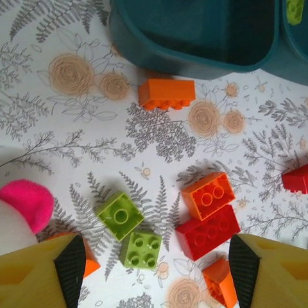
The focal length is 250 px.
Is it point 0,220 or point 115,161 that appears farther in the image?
point 115,161

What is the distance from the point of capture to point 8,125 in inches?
8.22

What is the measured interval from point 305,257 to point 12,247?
0.504 feet

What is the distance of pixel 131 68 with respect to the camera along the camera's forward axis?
253mm

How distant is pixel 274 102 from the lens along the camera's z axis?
326mm

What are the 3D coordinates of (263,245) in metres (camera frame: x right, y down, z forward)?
(0.034, 0.029, 0.078)

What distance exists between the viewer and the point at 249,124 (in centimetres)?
30.8

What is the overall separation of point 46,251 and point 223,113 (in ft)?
0.848

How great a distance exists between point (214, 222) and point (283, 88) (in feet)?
0.681

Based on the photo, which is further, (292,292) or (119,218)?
(119,218)

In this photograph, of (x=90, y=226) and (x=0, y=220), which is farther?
(x=90, y=226)

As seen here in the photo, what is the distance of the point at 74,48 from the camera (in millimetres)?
232

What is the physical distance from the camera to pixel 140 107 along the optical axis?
10.03 inches

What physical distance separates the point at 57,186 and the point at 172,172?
115 millimetres

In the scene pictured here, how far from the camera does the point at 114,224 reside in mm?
220

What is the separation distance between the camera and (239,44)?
277 millimetres

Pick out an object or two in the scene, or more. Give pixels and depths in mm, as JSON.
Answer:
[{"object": "larger red brick", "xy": [208, 231], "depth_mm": 254}, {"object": "orange brick", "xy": [208, 195], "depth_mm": 258}]

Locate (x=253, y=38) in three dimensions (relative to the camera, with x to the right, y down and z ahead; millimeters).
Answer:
(104, -121, 261)
